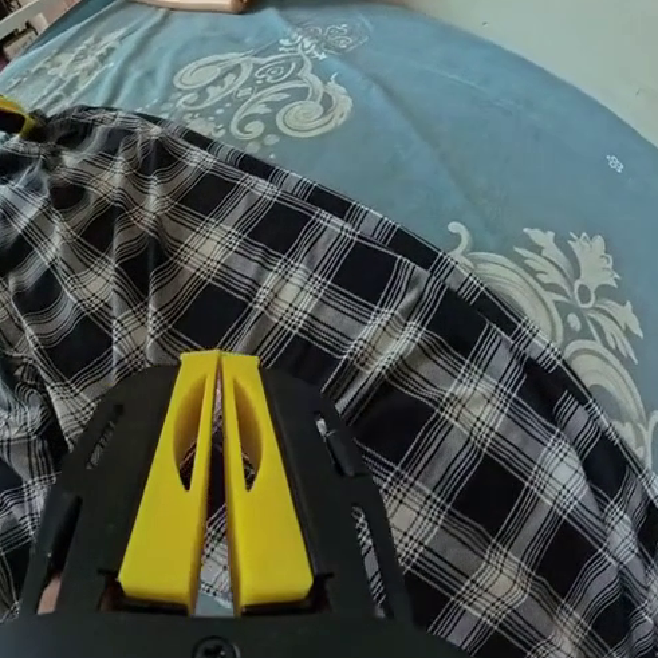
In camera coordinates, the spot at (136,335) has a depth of 242 millimeters.
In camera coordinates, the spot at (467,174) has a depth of 326 millimeters.
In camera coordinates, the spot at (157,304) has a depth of 251 millimeters.
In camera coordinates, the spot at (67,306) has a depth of 249 millimeters.
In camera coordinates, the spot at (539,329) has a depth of 265 millimeters.
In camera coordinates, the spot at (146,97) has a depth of 393 millimeters.
